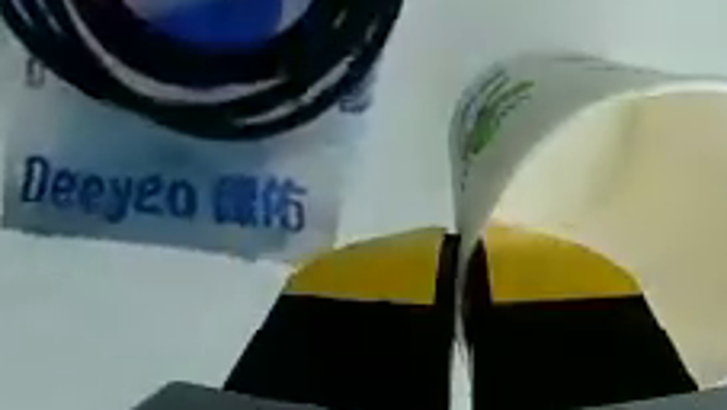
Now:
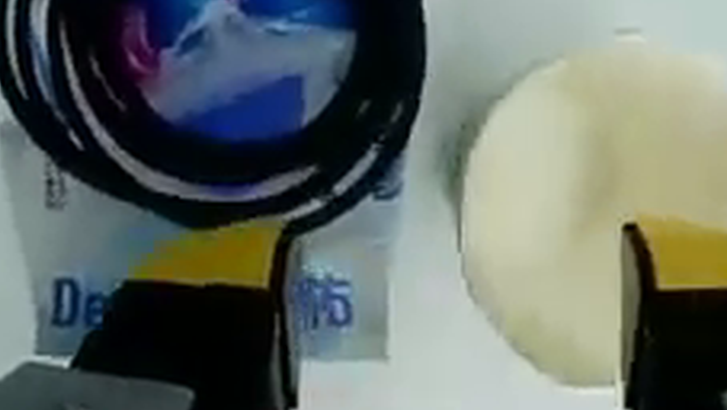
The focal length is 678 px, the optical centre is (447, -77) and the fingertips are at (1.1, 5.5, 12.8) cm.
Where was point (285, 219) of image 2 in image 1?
[250, 122]
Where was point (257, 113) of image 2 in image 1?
[233, 17]
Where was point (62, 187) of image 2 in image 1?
[40, 68]
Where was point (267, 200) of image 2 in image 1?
[234, 103]
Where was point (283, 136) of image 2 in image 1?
[256, 41]
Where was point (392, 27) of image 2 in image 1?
out of view
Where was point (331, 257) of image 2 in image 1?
[292, 164]
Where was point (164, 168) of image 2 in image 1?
[136, 64]
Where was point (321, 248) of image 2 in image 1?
[283, 154]
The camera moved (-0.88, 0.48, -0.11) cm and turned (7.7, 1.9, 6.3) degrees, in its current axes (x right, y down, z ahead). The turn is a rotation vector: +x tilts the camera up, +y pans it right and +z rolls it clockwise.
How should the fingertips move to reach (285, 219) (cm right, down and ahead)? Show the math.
In image 1: (250, 122)
Lens distortion: significant, but it mostly cancels in the depth
Without the rotation = (250, 122) rotated by (-7.7, -1.9, -6.3) degrees = (244, 252)
Parallax in x = 244 − 285 = -41 px
Pixels from centre = 244 − 447 = -203 px
Depth = (focal length × move right − pixels from centre × move ahead) / parallax = (678 × (-0.88) − (-203) × (-0.11)) / (-41) = (-596.64 − 22.33) / (-41) = -618.97 / (-41) = 15.1 cm
Right of the camera ≈ -4.0 cm
Down from the camera ≈ 7.2 cm
Offset = (right, down, depth) − fingertips = (-4.0, 7.2, 15.1) − (1.1, 5.5, 12.8) = (-5.1, 1.7, 2.3) cm
If I closed now, would that point be between the fingertips? no
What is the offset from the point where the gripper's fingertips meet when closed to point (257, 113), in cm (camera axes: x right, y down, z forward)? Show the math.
In image 1: (233, 17)
Lens distortion: significant, but it mostly cancels in the depth
Without the rotation = (233, 17) rotated by (-7.7, -1.9, -6.3) degrees = (218, 139)
Parallax in x = 218 − 257 = -39 px
Pixels from centre = 218 − 447 = -229 px
Depth = (focal length × move right − pixels from centre × move ahead) / parallax = (678 × (-0.88) − (-229) × (-0.11)) / (-39) = (-596.64 − 25.19) / (-39) = -621.83 / (-39) = 15.9 cm
Right of the camera ≈ -4.7 cm
Down from the camera ≈ 4.7 cm
Offset = (right, down, depth) − fingertips = (-4.7, 4.7, 15.9) − (1.1, 5.5, 12.8) = (-5.8, -0.8, 3.1) cm
If I closed now, would that point be between the fingertips? no
